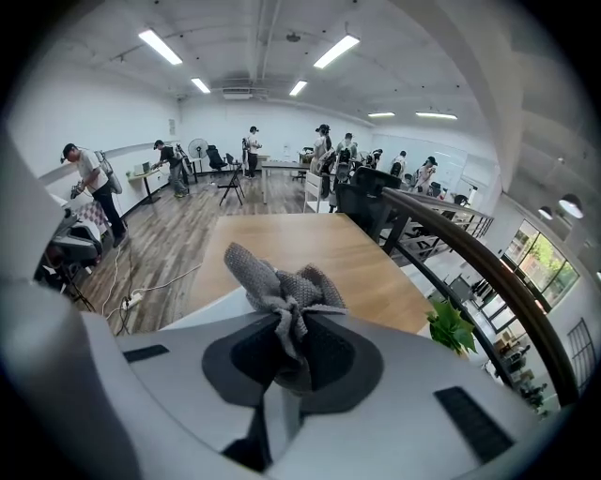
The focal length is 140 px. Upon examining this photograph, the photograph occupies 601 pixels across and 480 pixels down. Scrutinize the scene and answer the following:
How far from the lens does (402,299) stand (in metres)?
0.435

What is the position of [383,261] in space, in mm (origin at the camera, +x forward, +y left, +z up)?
(603, -387, -102)

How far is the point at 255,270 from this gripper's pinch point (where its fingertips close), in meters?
0.041

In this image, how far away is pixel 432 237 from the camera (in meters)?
1.251

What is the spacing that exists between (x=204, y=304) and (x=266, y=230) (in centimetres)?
42.9

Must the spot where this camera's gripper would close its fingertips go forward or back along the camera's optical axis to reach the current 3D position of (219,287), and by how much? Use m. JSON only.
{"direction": "forward", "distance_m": 0.301}

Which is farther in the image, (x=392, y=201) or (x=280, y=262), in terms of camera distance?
(x=392, y=201)

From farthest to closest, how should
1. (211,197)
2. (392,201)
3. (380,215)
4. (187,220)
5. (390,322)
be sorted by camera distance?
(211,197), (187,220), (380,215), (392,201), (390,322)

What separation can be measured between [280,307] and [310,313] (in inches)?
0.80

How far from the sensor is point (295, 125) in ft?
14.602

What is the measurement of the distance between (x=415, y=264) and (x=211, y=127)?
6407mm

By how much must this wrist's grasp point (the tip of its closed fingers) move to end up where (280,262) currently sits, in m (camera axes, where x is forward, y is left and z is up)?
(0.428, 0.070, -0.034)

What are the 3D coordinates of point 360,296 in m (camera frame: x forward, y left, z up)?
(0.442, -0.202, -0.195)

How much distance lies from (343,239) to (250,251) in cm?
44.8

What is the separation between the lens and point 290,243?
2.071 feet

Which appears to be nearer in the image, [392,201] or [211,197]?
[392,201]

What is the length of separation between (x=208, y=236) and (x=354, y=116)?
21.751 ft

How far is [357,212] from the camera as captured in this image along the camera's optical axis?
980 mm

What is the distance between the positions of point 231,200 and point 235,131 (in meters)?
3.342

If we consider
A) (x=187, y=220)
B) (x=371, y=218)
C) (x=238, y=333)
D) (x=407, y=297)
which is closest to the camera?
(x=238, y=333)

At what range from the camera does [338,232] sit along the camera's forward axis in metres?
0.757

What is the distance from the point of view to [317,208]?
163.1cm

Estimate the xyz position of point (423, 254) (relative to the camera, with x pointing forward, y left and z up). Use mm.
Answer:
(1584, -1692, -210)

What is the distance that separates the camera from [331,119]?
14.767 ft

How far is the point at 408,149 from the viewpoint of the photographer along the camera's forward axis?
374.2cm

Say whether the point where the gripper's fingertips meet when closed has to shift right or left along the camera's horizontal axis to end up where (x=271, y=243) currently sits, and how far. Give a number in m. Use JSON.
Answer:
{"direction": "left", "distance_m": 0.119}

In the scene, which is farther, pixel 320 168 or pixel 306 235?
pixel 320 168
